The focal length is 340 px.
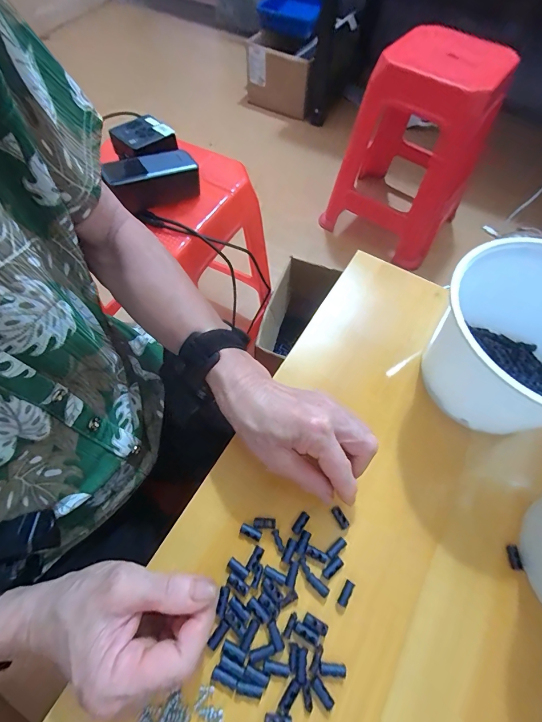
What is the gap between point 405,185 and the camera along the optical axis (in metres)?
1.259

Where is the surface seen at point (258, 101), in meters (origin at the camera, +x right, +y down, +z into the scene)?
(-0.057, -1.162, 1.518)

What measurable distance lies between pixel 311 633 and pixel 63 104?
42.8 centimetres

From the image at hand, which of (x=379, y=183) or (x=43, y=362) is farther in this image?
(x=379, y=183)

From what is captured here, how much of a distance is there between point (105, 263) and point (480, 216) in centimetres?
146.8

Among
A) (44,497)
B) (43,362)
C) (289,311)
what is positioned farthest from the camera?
(289,311)

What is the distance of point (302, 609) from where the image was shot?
0.857ft

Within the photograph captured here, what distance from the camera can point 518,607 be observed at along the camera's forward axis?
276 millimetres

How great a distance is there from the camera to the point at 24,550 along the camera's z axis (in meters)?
0.255

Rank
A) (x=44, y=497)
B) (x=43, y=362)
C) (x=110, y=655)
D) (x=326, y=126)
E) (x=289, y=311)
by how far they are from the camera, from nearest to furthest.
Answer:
(x=110, y=655) < (x=43, y=362) < (x=44, y=497) < (x=289, y=311) < (x=326, y=126)

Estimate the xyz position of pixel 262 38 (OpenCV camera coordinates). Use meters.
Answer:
(-0.038, -1.493, 1.571)

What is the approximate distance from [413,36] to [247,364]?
104.6 cm

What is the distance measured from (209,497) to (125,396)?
5.33 inches

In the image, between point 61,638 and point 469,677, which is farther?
point 469,677

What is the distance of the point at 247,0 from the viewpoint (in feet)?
5.566

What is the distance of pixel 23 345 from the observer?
226 millimetres

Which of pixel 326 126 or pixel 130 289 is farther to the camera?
pixel 326 126

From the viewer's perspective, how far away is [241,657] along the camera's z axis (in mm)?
243

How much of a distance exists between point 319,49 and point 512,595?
184.8cm

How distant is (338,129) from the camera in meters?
1.466

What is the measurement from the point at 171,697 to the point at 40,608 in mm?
110

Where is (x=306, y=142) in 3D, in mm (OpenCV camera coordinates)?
(153, -951, 1476)

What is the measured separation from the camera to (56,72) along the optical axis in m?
0.241
